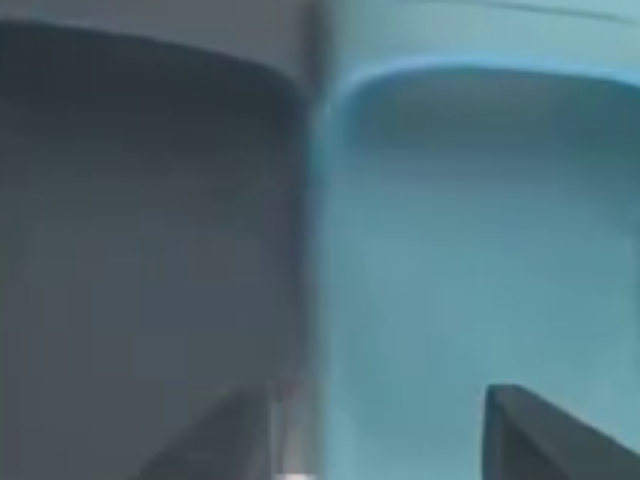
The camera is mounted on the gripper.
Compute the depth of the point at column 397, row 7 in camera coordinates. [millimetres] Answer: Approximately 242 millimetres.
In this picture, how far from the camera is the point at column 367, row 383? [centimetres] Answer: The camera is 22.4 centimetres from the point at column 367, row 383.
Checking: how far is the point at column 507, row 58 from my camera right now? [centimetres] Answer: I'd estimate 23.5 centimetres.
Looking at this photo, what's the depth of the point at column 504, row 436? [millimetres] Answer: 99 millimetres from the camera.
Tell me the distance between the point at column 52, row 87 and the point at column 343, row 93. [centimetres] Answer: They're about 7.6 centimetres apart.
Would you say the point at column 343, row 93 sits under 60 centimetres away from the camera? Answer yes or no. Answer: Yes
